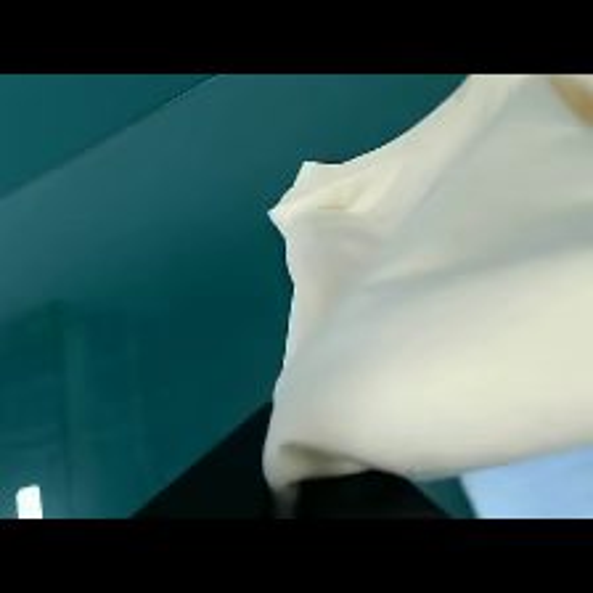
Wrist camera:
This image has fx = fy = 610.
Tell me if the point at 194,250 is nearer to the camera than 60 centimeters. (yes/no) Yes
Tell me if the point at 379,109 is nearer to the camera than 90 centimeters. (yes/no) Yes
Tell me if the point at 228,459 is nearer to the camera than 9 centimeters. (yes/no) No
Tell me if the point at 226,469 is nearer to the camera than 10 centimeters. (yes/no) No
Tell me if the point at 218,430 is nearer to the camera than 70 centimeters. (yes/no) Yes
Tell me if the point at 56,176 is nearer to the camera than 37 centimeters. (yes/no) No
